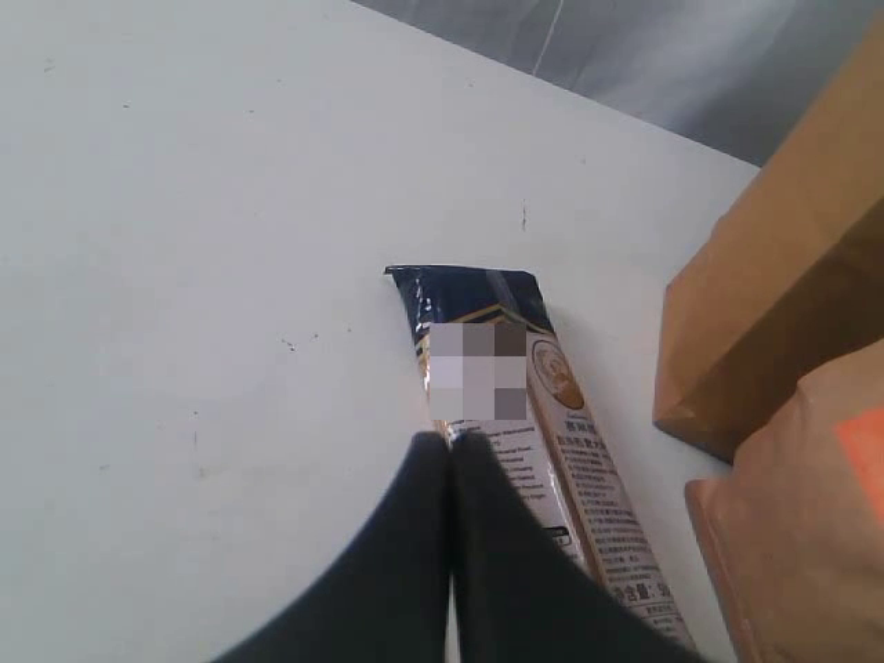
The pouch at x=808, y=540 would vanish from the frame earliest under a pan in which direction, left or right? Answer: Left.
If the noodle packet at x=532, y=416 were mistakenly moved to exactly where the pouch at x=808, y=540 is, would it shift to the left or right? Answer: Right.
If this photo were rotated 180 degrees, which would then sit nearer the bottom edge, the noodle packet at x=532, y=416 or the pouch at x=808, y=540? Answer: The noodle packet.
If a plan requires the noodle packet at x=532, y=416 to be right of the gripper in the camera view, is that requirement met? Answer: Yes.
